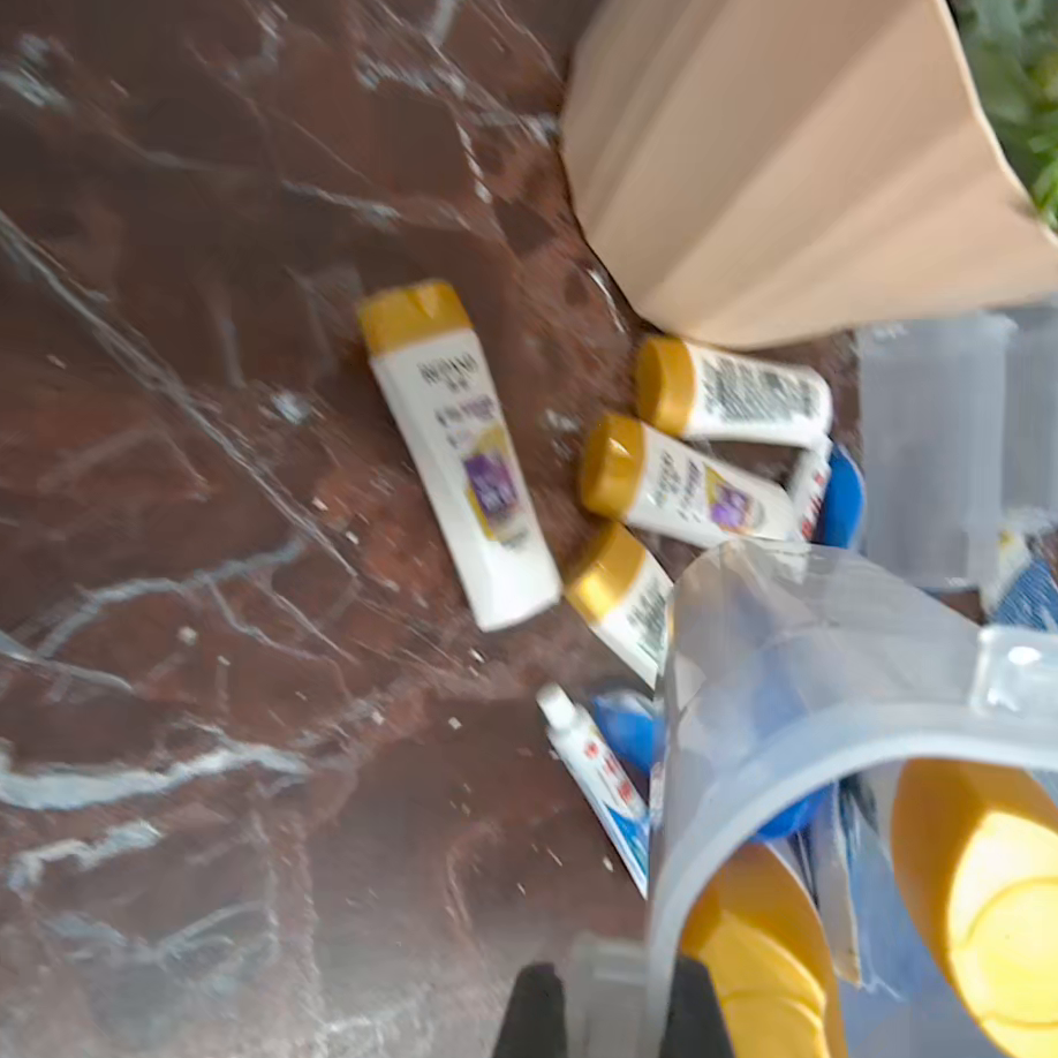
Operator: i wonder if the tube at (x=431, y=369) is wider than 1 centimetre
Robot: Yes.
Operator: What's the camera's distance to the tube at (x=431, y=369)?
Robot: Depth: 10.9 inches.
